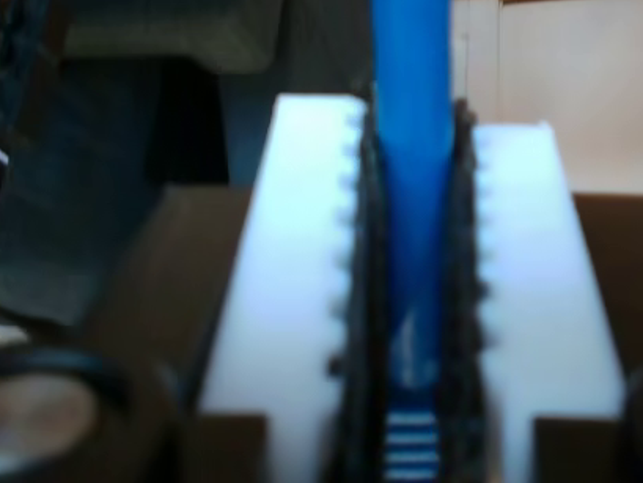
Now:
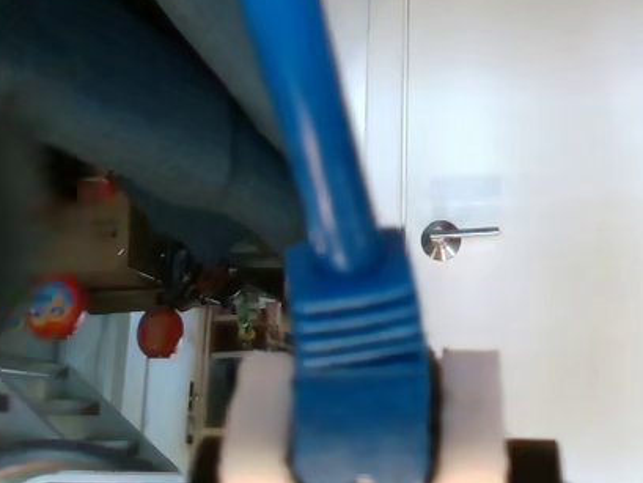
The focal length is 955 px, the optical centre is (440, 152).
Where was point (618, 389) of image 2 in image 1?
out of view
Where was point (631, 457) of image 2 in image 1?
out of view
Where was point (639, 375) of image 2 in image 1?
out of view
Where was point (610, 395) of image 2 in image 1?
out of view
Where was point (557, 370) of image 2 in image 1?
out of view
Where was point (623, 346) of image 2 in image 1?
out of view
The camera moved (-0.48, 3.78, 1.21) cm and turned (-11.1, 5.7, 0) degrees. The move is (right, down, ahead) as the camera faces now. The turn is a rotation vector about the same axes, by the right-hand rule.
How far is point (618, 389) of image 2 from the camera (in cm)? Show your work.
Same point in image 1: out of view, so can't triangulate
Depth by eye ≈ 149.3 cm
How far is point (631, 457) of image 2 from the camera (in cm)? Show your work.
Same point in image 1: out of view, so can't triangulate
Depth by eye ≈ 145.7 cm
